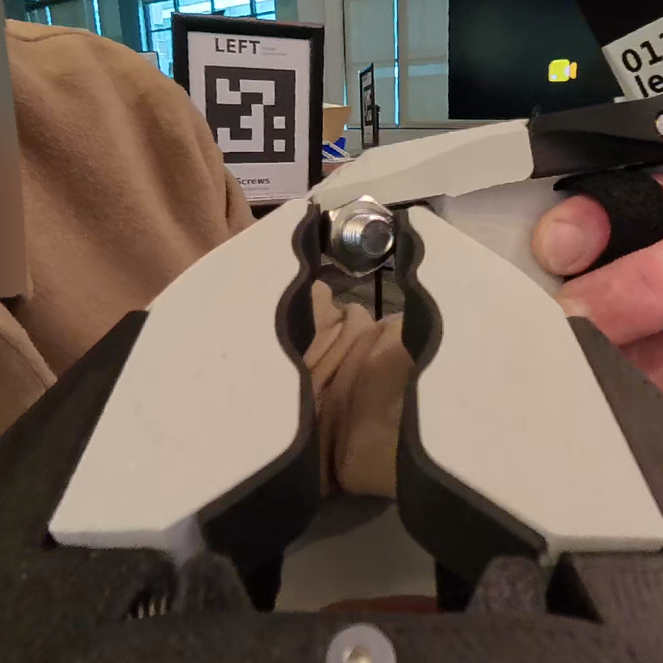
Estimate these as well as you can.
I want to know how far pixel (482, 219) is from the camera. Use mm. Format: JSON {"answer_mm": 151}
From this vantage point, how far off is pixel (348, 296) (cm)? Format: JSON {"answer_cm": 243.3}
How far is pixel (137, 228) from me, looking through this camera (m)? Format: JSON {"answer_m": 0.328}
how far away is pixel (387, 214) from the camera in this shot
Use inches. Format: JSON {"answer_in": 5.2}
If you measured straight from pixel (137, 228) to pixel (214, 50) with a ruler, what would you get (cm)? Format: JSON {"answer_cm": 65.8}
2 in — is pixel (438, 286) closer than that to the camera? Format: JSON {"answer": false}
